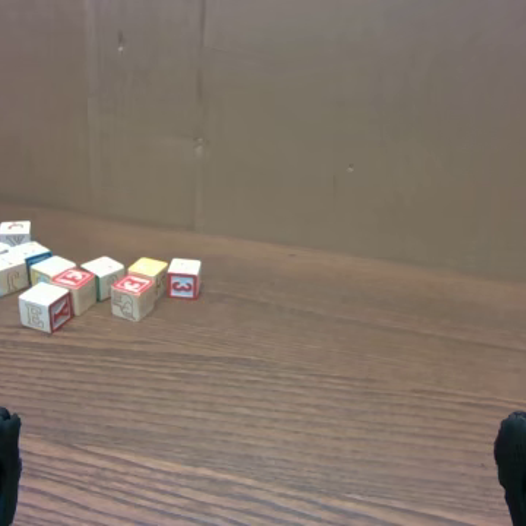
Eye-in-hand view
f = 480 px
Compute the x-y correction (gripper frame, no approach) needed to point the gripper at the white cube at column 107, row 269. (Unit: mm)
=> left 160 and down 126
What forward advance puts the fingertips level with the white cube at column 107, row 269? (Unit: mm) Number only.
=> 340
